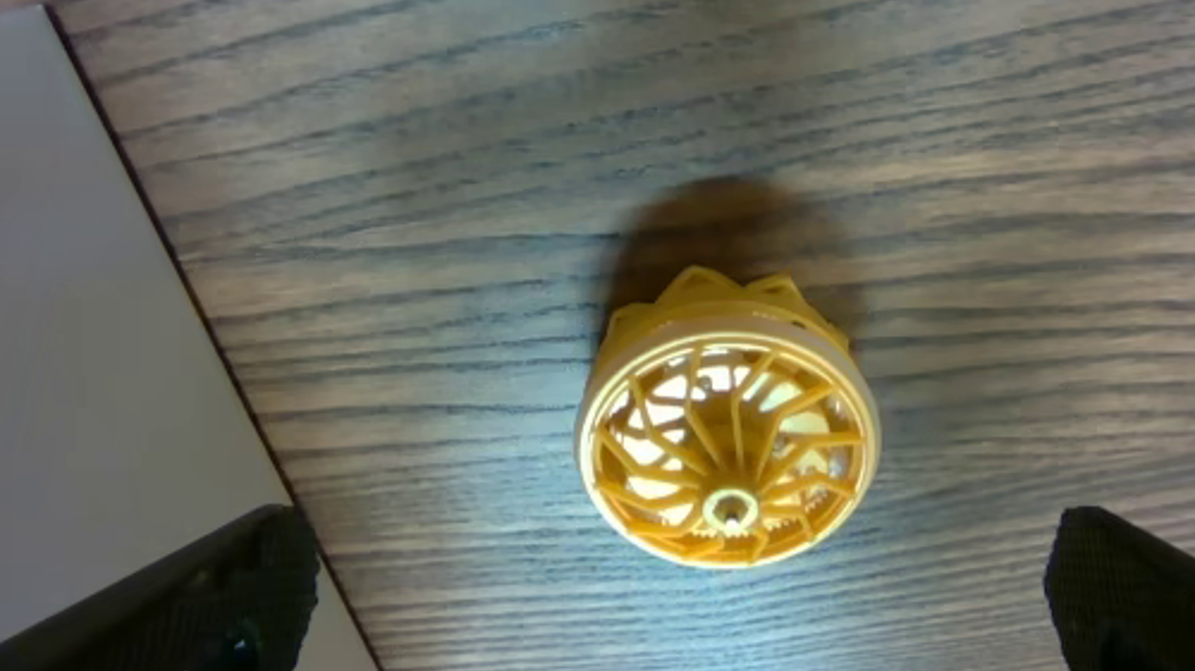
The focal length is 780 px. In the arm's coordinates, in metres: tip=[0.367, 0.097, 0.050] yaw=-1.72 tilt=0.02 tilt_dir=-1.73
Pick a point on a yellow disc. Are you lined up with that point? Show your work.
Yellow disc: at (727, 428)
Where the gripper would land: (664, 399)
Offset right in the image ≈ 0.010 m
Offset up in the image ≈ -0.004 m
Image right, in the arm's axes = (cos(yaw), sin(yaw)) = (cos(-1.72), sin(-1.72)) = (-0.149, -0.989)
Image up, in the arm's axes = (-sin(yaw), cos(yaw)) = (0.989, -0.149)
Move = offset right · image right + offset up · image up = 0.010 · (-0.149, -0.989) + (-0.004) · (0.989, -0.149) = (-0.005, -0.009) m
New position = tip + move = (0.367, 0.097) + (-0.005, -0.009) = (0.362, 0.088) m
Distance to move = √((-0.005)² + (-0.009)²) = 0.010 m
Lined up (within 0.02 m)? 0.010 < 0.02, so yes
